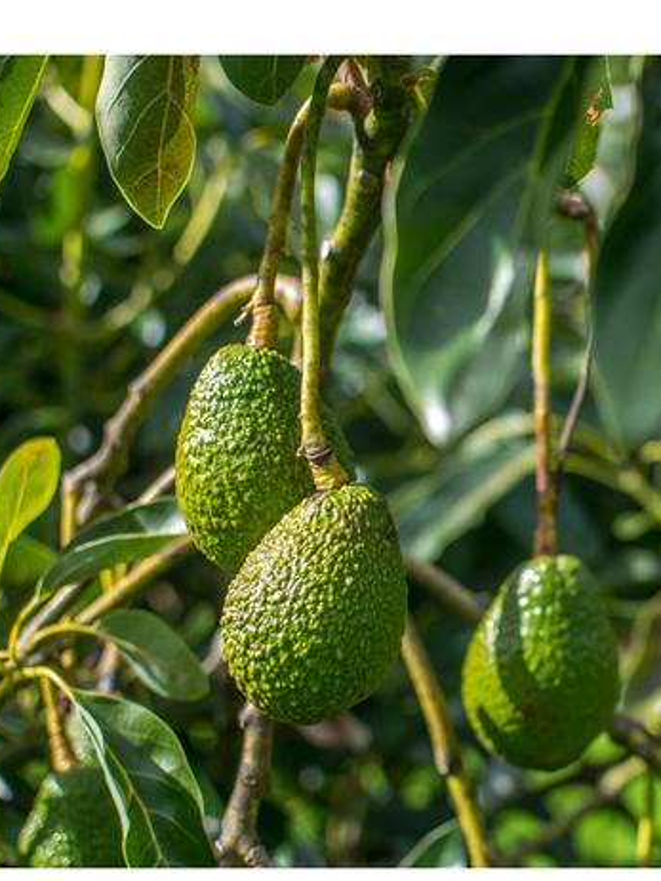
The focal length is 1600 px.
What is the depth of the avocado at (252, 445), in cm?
68.6
